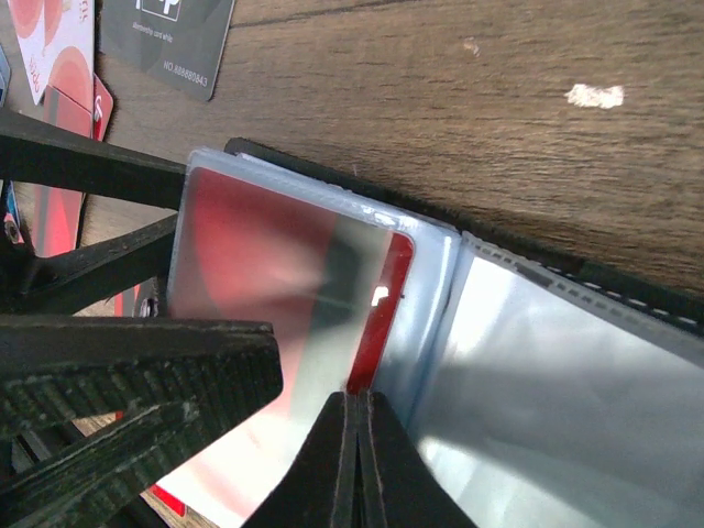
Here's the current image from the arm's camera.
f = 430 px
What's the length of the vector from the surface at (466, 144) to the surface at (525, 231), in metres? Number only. 0.021
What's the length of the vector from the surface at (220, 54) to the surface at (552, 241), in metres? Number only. 0.110
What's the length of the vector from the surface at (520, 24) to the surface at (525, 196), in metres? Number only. 0.031
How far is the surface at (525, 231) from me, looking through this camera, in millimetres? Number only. 78
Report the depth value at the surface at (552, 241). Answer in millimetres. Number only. 76
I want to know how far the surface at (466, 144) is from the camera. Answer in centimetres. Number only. 8.4
